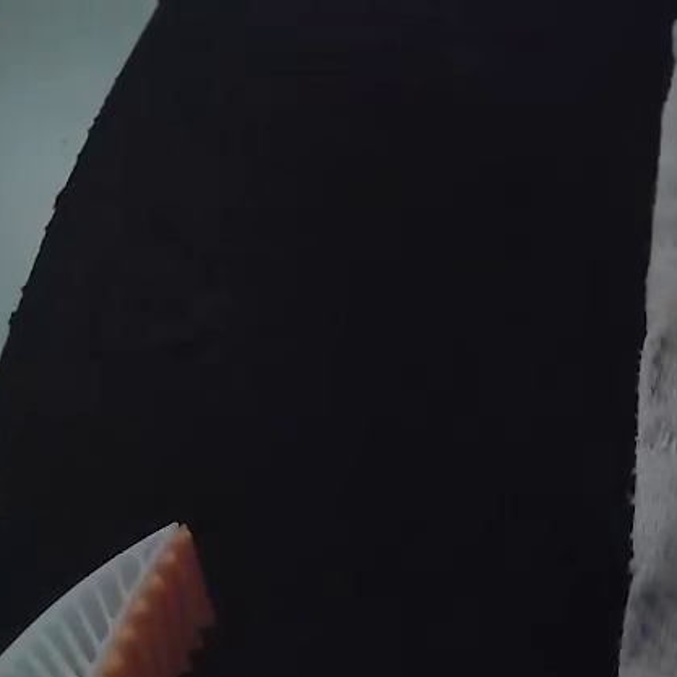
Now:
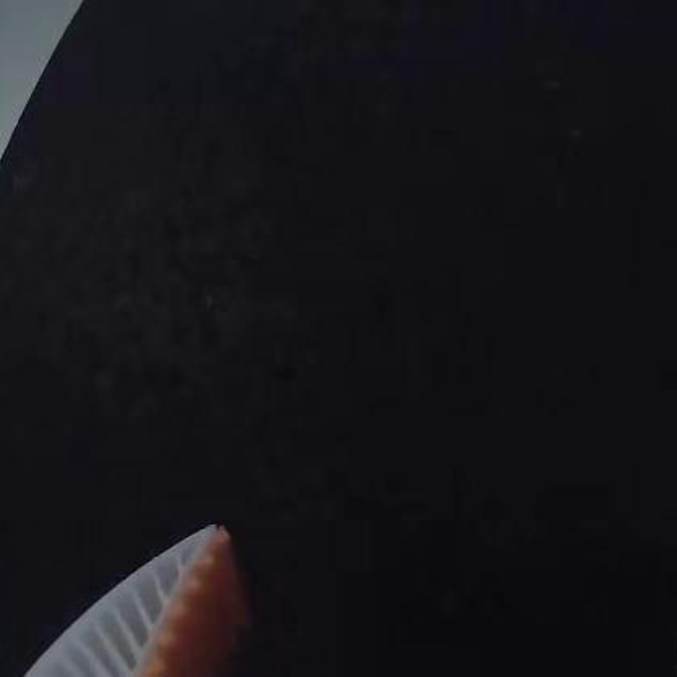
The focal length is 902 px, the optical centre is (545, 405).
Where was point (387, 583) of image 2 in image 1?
[442, 241]
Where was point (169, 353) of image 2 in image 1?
[292, 120]
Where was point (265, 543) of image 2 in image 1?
[358, 222]
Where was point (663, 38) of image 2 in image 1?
out of view
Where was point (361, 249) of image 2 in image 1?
[430, 59]
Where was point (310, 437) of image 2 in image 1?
[393, 161]
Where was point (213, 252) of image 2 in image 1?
[325, 63]
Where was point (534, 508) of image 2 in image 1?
[543, 197]
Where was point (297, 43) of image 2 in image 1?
out of view
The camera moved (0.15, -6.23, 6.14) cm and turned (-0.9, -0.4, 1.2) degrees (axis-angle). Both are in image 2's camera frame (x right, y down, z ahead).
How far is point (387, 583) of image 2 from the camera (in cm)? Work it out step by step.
Match in image 1: (442, 241)
Lens distortion: small
With the camera's turn undone = (442, 241) rotated by (0.9, 0.4, -1.2) degrees = (445, 229)
Shift in y = 229 − 583 = -354 px
Pixels from centre = 229 − 405 = -176 px
Depth = (focal length × move down − pixels from centre × move ahead) ÷ shift = (902 × (-6.23) − (-176) × 6.14) ÷ (-354) = (-5619.46 − (-1080.64)) ÷ (-354) = -4538.82 ÷ (-354) = 12.8 cm
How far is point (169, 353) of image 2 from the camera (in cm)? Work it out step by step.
Match in image 1: (292, 120)
Lens distortion: too large to triangulate
Depth by eye ≈ 13.8 cm
